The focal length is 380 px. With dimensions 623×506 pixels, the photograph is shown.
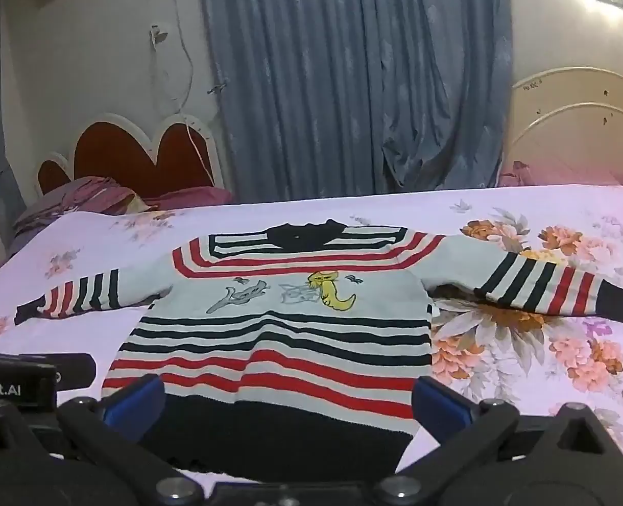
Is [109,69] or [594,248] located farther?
[109,69]

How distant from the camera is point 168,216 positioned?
957mm

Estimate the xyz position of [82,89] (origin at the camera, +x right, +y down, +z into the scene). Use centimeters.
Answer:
(-141.1, -107.4, 191.9)

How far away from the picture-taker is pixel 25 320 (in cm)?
59.9

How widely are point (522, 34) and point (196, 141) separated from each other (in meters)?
1.81

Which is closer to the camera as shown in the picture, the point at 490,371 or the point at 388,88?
the point at 490,371

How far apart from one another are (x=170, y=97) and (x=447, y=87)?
144.0cm

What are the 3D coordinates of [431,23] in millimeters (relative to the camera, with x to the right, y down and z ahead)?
(543, -1039, 1420)

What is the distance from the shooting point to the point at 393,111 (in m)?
1.69

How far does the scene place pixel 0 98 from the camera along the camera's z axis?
1.72 m

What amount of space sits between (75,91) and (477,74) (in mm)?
2302

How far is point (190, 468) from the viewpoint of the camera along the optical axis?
0.31 m

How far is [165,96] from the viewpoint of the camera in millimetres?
1903

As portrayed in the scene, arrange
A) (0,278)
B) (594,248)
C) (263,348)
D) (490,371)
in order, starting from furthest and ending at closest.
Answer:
(0,278), (594,248), (263,348), (490,371)

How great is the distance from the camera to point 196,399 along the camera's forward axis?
0.39 metres

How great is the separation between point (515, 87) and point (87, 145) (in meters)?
2.45

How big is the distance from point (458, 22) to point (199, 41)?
1304mm

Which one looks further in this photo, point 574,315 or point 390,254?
point 390,254

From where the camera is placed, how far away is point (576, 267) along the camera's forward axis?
1.678ft

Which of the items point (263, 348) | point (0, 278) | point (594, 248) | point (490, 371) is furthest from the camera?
point (0, 278)

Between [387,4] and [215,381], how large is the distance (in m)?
1.75

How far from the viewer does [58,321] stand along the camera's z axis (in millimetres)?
584

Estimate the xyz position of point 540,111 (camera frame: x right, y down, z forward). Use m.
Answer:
(1.162, -0.747, 1.581)
